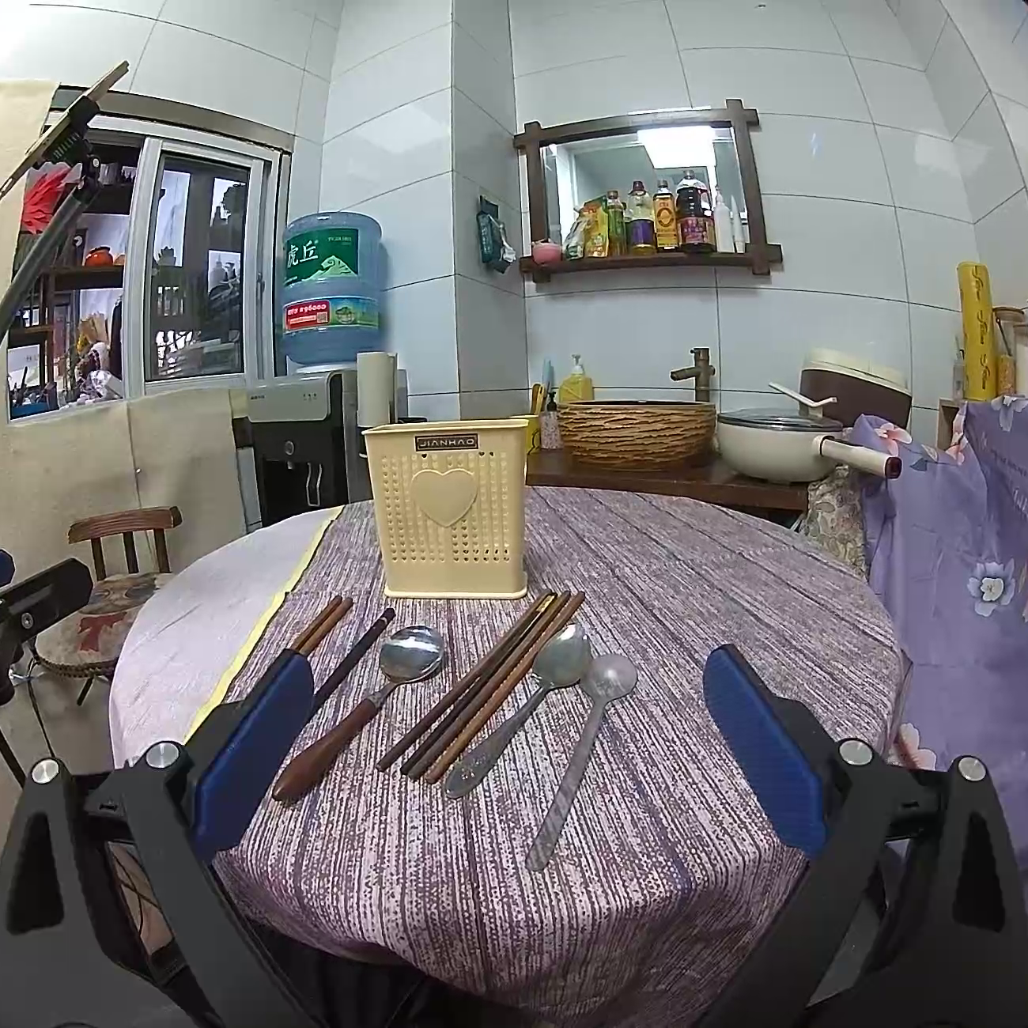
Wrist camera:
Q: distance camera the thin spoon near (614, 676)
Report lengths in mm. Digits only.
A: 286
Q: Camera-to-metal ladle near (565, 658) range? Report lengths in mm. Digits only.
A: 305
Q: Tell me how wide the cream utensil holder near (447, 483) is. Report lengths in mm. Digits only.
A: 131
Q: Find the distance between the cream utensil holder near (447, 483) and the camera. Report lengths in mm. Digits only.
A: 408
